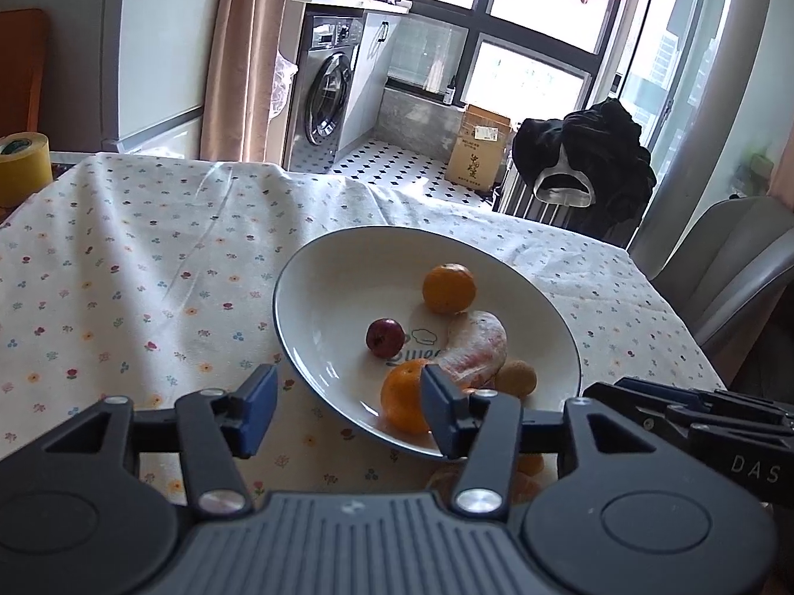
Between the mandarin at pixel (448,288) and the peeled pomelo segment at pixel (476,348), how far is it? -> They're about 0.056 m apart.
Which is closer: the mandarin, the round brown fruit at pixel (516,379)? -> Closer: the round brown fruit
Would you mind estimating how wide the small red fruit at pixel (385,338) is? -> It's about 0.025 m across.
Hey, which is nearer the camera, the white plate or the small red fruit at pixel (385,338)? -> It's the small red fruit.
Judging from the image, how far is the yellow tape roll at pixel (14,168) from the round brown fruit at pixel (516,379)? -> It comes to 0.460 m.
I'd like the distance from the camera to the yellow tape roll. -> I'd say 0.319 m.
